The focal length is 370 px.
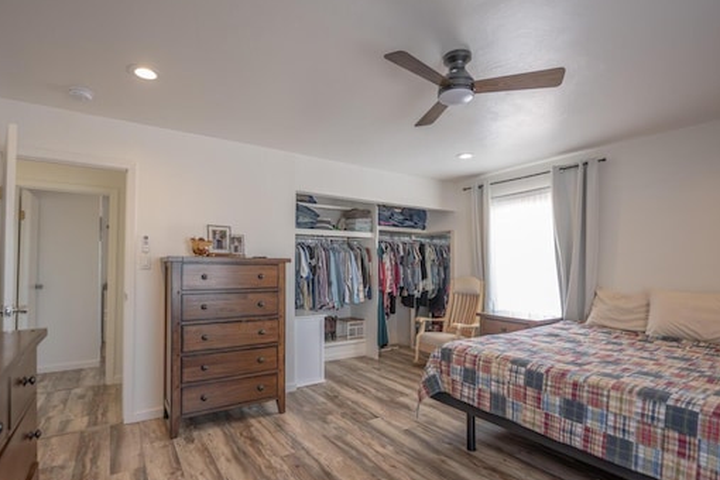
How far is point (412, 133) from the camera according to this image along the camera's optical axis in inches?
127

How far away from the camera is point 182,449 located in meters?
2.31

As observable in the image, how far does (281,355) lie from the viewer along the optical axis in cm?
297

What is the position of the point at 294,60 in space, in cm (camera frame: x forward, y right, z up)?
(207, -36, 97)

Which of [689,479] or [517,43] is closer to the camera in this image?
[689,479]

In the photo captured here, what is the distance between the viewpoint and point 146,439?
7.98ft

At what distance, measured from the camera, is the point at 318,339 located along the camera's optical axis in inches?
150

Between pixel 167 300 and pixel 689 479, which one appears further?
pixel 167 300

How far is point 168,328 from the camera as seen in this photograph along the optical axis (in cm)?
259

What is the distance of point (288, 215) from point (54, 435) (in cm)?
245

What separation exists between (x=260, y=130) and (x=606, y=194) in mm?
3235

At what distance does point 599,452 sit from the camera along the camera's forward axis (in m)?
1.80

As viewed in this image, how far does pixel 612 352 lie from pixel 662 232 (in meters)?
1.52

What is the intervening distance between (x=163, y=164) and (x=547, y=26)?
108 inches

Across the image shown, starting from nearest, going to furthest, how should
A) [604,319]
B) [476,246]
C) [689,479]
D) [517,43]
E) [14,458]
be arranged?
1. [14,458]
2. [689,479]
3. [517,43]
4. [604,319]
5. [476,246]

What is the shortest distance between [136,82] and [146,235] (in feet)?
3.79

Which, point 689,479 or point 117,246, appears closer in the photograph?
point 689,479

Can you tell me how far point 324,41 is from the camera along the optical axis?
1.91m

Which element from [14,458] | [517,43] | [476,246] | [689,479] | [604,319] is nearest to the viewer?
[14,458]

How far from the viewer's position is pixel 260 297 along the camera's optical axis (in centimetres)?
289

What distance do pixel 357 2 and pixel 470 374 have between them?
211cm

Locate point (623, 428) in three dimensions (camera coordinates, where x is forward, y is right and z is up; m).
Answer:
(1.74, 1.21, -0.87)

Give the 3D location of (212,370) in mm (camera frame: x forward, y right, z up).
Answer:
(2645, -1093, -968)
